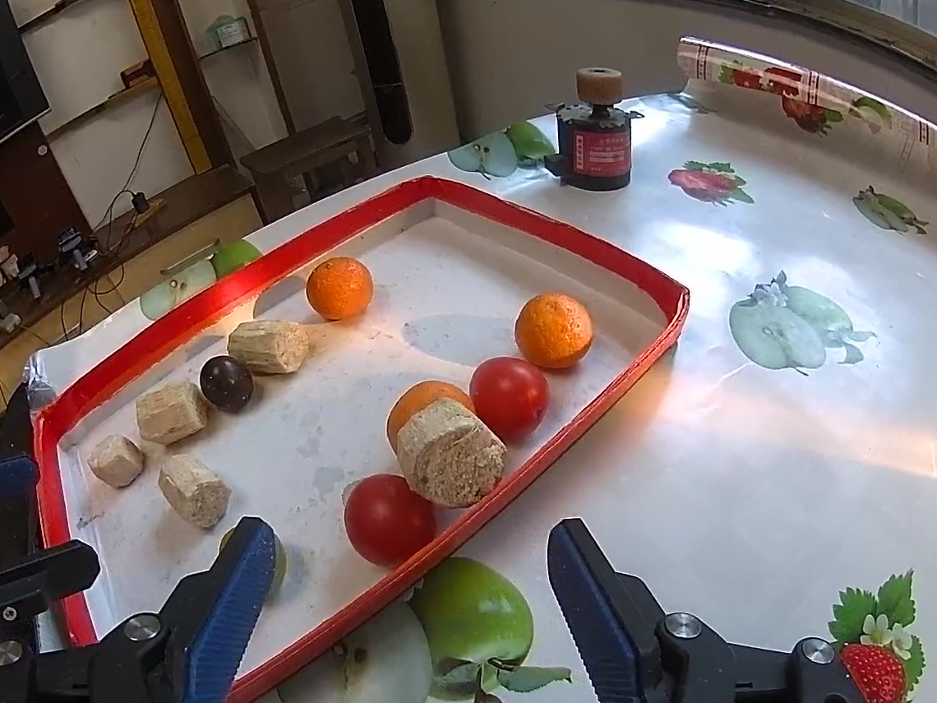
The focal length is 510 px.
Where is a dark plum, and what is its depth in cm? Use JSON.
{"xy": [226, 383], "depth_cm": 23.4}
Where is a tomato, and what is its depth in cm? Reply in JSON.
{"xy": [390, 517], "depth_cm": 16.5}
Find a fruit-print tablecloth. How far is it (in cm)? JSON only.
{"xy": [806, 404], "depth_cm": 18.5}
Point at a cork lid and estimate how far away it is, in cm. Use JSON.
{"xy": [600, 85], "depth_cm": 28.4}
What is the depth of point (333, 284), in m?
0.260
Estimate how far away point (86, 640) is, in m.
0.149
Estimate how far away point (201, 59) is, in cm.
150.4
